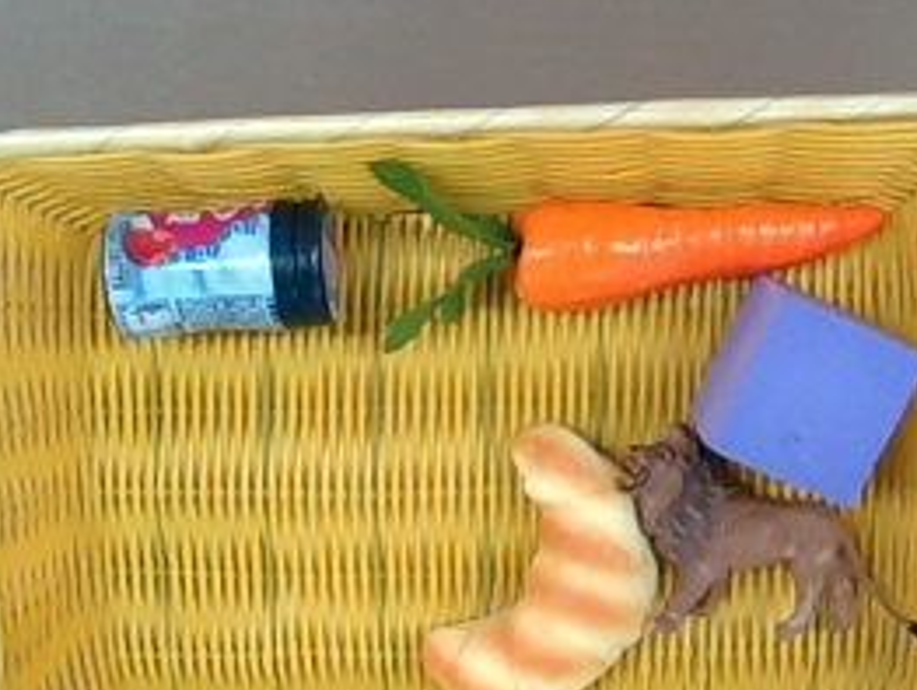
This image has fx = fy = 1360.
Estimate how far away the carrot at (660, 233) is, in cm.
52.0
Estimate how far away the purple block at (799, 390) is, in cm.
49.6
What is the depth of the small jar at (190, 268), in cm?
48.2
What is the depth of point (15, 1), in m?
0.518
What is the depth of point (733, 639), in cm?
55.4
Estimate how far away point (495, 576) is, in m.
0.553
